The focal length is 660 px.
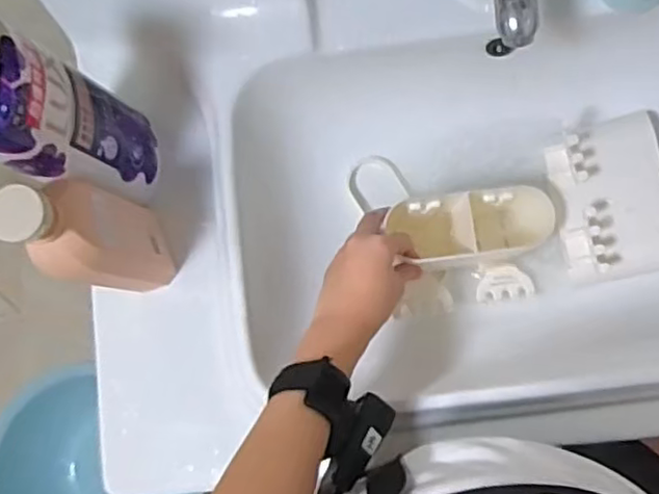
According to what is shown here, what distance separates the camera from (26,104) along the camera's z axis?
0.45 metres

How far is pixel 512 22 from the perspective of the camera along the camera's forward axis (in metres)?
0.46

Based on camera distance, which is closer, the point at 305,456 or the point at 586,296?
the point at 305,456

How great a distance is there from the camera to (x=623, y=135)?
0.60 m

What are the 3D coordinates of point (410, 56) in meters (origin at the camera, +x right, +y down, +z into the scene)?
(0.080, -0.180, 0.620)

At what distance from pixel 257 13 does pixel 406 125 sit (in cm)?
17.1

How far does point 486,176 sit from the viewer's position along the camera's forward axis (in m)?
0.68

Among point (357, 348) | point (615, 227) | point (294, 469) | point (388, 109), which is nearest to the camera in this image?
point (294, 469)

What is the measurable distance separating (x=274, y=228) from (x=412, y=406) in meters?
0.20

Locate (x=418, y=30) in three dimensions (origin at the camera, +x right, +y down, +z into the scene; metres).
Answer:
(0.086, -0.201, 0.608)

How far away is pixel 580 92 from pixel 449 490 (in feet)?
1.40

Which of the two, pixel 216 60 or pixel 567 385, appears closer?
pixel 567 385

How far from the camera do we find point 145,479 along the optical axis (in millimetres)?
599

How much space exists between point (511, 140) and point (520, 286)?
15.2 centimetres

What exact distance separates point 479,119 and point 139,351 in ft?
1.27

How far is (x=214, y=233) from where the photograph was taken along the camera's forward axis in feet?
1.99

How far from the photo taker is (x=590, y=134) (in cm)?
61.0

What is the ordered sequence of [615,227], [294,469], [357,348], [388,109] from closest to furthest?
[294,469] < [357,348] < [615,227] < [388,109]

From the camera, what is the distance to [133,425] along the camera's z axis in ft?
1.99

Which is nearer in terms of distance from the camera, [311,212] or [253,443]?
[253,443]

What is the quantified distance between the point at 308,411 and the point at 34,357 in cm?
125.1

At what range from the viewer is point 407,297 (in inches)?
24.70

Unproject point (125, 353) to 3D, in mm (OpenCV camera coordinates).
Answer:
(-172, 93, 614)
